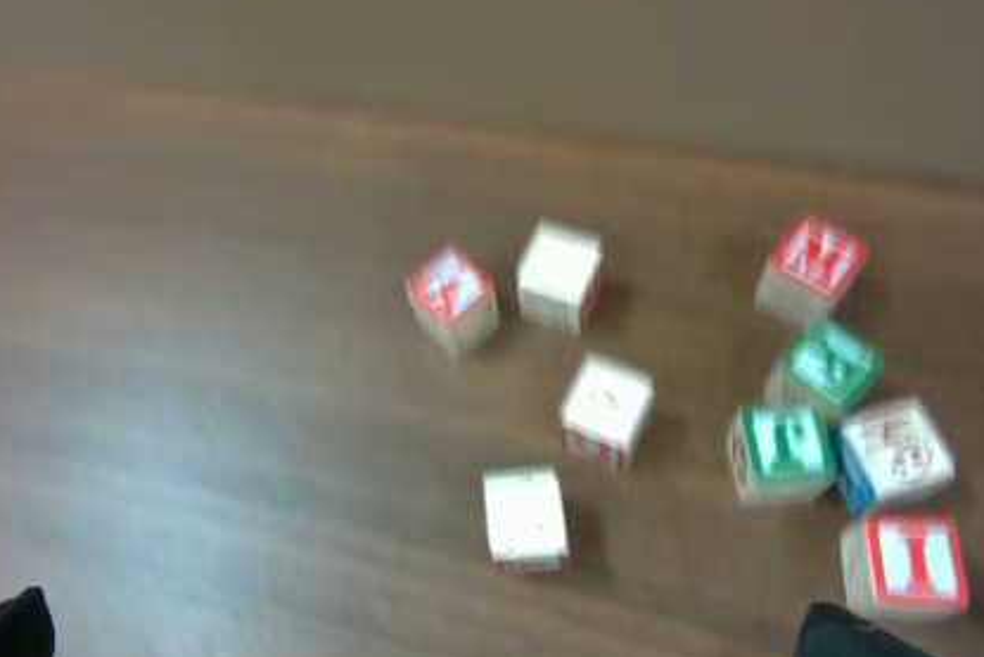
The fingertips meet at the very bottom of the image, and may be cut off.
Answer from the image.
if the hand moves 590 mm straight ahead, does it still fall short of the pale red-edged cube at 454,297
Nope.

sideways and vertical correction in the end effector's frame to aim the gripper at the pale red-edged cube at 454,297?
13 mm right, then 50 mm down.

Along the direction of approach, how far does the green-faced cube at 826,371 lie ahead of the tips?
204 mm.

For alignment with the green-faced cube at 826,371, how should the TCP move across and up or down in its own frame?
160 mm right, then 61 mm down.

